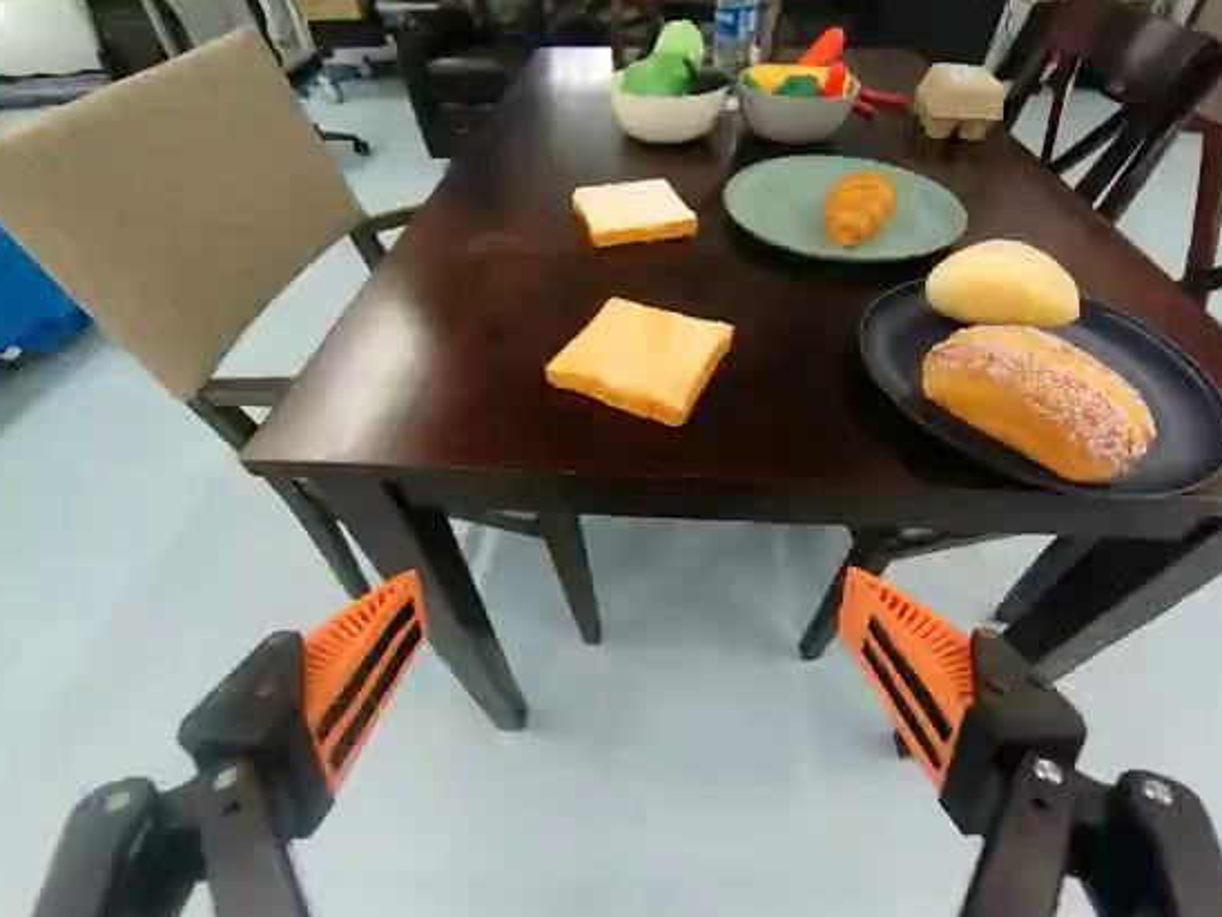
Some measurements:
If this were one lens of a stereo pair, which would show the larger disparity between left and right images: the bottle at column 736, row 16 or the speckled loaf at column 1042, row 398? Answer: the speckled loaf
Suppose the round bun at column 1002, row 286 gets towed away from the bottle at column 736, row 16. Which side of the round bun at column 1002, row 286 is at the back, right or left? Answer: left
